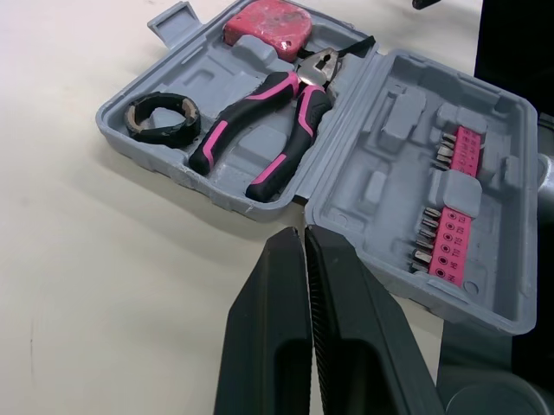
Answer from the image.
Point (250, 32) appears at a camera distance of 248 mm.
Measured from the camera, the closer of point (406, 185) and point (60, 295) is point (60, 295).
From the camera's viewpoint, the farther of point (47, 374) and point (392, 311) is point (47, 374).
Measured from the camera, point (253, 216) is 173 mm away.
